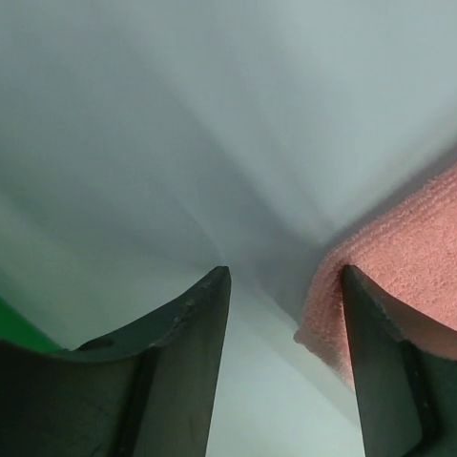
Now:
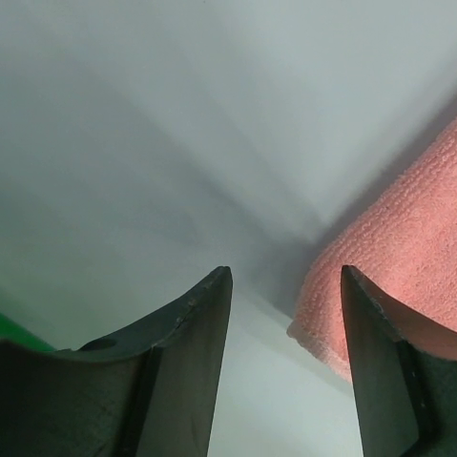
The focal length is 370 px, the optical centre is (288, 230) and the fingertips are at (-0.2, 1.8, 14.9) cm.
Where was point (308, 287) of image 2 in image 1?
[317, 288]
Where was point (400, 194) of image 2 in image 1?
[427, 199]
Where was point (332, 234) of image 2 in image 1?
[347, 234]
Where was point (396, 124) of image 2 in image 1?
[434, 126]
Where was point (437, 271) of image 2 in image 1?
out of view
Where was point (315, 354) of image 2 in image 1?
[325, 359]
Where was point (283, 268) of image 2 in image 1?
[291, 265]
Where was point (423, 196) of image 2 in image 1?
[451, 205]
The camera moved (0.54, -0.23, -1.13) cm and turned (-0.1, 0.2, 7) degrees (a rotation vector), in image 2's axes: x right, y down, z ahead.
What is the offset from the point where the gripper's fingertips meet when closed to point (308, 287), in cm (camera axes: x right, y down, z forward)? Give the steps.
Match in image 1: (317, 288)
Lens distortion: small
Corrected for the turn = (317, 288) rotated by (0.1, -0.2, -7) degrees = (323, 283)
Disparity in x = 323 - 308 = 15 px
Pixels from centre = 323 - 288 = 35 px
Depth = (focal length · move right - pixels from centre · move ahead) / disparity = (370 · 0.54 - 35 · (-1.13)) / 15 = (199.8 - (-39.55)) / 15 = 239.35 / 15 = 16.0 cm
Right of the camera = (x - centre x) · depth / focal length = (308 - 288) · 16.0 / 370 = 0.9 cm
Down from the camera = (y - centre y) · depth / focal length = (287 - 230) · 16.0 / 370 = 2.5 cm
From the fingertips = (right, down, depth) - fingertips = (0.9, 2.5, 16.0) - (-0.2, 1.8, 14.9) = (1.1, 0.7, 1.1) cm
Between the fingers? maybe
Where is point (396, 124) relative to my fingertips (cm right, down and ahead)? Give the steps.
Match in image 1: (434, 126)
Lens distortion: small
Corrected for the turn = (434, 126) rotated by (0.1, -0.2, -7) degrees = (419, 109)
Disparity in x = 419 - 396 = 23 px
Pixels from centre = 419 - 288 = 131 px
Depth = (focal length · move right - pixels from centre · move ahead) / disparity = (370 · 0.54 - 131 · (-1.13)) / 23 = (199.8 - (-148.03)) / 23 = 347.83 / 23 = 15.1 cm
Right of the camera = (x - centre x) · depth / focal length = (396 - 288) · 15.1 / 370 = 4.4 cm
Down from the camera = (y - centre y) · depth / focal length = (124 - 230) · 15.1 / 370 = -4.3 cm
From the fingertips = (right, down, depth) - fingertips = (4.4, -4.3, 15.1) - (-0.2, 1.8, 14.9) = (4.6, -6.1, 0.2) cm
Between the fingers? no
